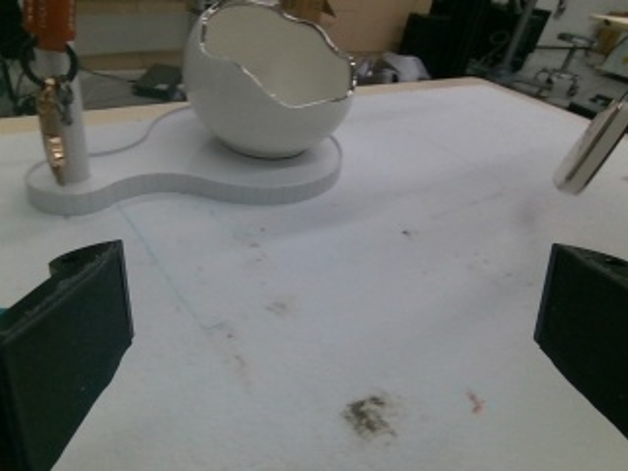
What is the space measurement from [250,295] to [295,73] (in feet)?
0.764

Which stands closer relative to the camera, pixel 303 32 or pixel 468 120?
pixel 303 32

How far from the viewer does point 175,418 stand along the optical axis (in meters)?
0.174

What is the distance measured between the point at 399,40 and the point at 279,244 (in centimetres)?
367.7

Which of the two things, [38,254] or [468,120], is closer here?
[38,254]

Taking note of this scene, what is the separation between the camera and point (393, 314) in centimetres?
24.8

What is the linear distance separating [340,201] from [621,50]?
5.416 m

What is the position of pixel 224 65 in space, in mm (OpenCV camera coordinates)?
(-60, -114, 284)

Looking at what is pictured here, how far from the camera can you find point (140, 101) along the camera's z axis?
2.090 metres

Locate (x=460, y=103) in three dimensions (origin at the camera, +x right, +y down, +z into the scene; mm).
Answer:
(210, -192, 627)

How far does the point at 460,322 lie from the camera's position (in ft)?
0.830

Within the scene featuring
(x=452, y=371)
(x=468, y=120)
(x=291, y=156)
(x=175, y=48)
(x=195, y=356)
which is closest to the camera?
(x=195, y=356)

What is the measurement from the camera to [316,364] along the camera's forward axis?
21.0 centimetres

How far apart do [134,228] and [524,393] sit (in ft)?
0.794

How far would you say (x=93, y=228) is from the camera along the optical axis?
0.856 ft

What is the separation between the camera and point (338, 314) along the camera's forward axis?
9.43 inches

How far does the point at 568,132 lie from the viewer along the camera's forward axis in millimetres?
597
